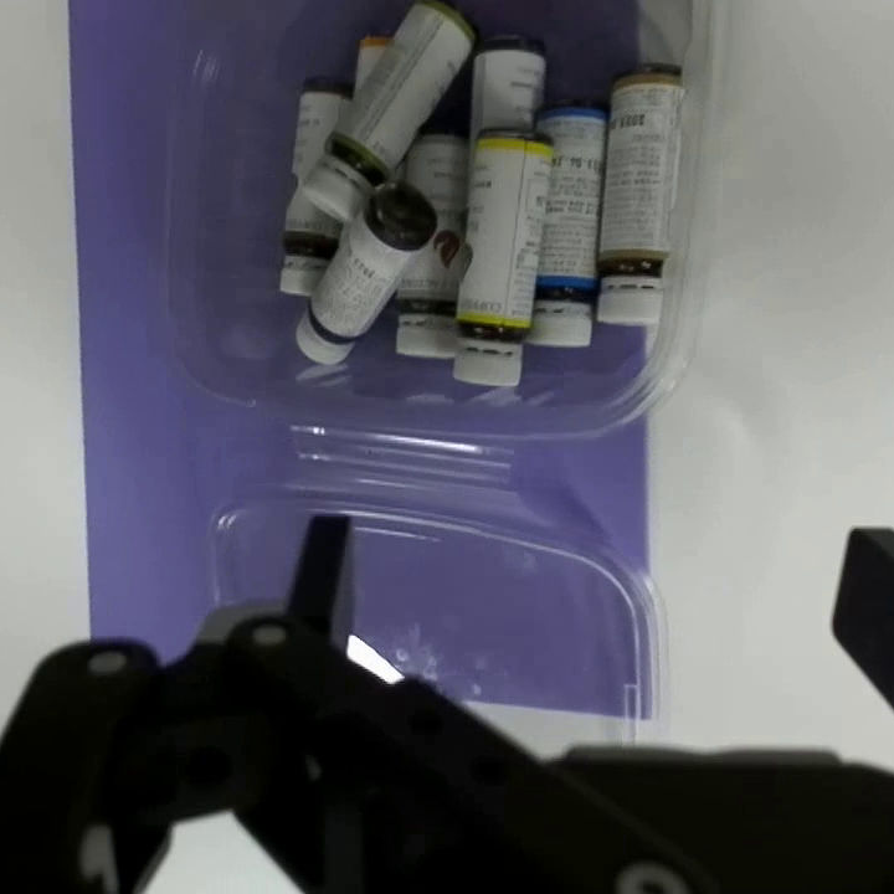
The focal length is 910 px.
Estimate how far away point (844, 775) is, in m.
0.095
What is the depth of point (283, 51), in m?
0.366
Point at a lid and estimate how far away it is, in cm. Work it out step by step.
Position in the image: (333, 184)
Edges: (311, 172), (363, 207)
Apparent size = √((363 - 311)² + (207 - 172)²) = 63 px
Real size ≈ 2.1 cm
Depth = focal length · real size / apparent size = 910 · 2.1 / 63 = 30.3 cm
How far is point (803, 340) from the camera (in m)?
0.287
